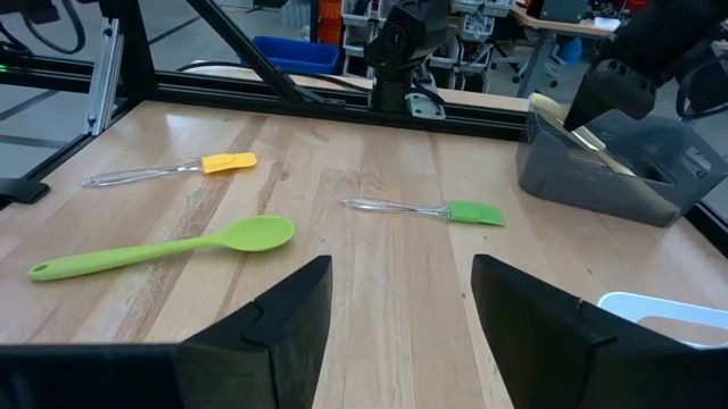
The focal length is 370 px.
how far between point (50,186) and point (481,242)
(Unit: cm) About 43.2 cm.
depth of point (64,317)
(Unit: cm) About 25.9 cm.
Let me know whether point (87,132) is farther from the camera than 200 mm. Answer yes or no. Yes.
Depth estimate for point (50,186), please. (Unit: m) About 0.363 m.
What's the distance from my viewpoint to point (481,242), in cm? About 36.8 cm.
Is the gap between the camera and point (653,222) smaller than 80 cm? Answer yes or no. Yes.
